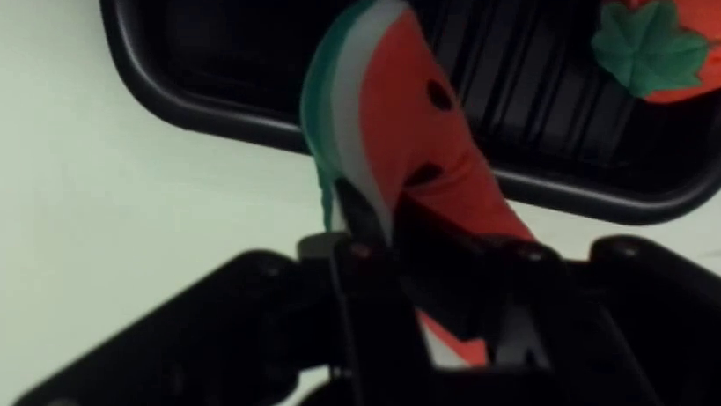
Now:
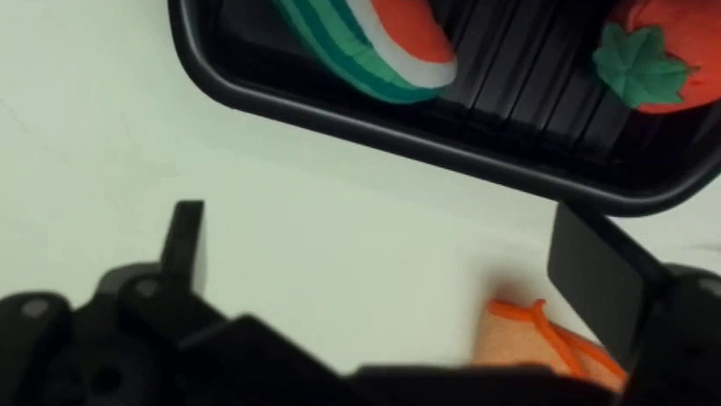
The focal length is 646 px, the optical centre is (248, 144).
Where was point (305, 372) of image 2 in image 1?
on the gripper
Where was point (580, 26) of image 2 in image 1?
[570, 13]
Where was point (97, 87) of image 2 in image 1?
[22, 119]
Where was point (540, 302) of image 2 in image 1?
hidden
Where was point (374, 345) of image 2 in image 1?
hidden
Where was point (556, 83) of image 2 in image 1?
[549, 78]
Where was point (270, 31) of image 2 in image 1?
[223, 39]
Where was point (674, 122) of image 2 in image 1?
[684, 113]
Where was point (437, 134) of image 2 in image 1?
hidden
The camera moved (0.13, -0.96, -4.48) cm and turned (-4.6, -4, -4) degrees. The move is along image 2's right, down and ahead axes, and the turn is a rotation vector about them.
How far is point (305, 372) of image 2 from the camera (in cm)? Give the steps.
In image 1: it moves with the camera, so can't triangulate
Depth ≈ 8.8 cm
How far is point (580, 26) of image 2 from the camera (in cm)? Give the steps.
In image 1: (570, 13)
Lens distortion: small
With the camera's turn undone = (570, 13) rotated by (4.6, 4, 4) degrees = (646, -22)
Parallax in x = 646 − 580 = 66 px
Pixels from centre = 646 − 248 = 398 px
Depth = (focal length × move right − pixels from centre × move ahead) / parallax = (646 × 0.13 − 398 × (-4.48)) / 66 = (83.98 − (-1783.04)) / 66 = 1867.02 / 66 = 28.3 cm
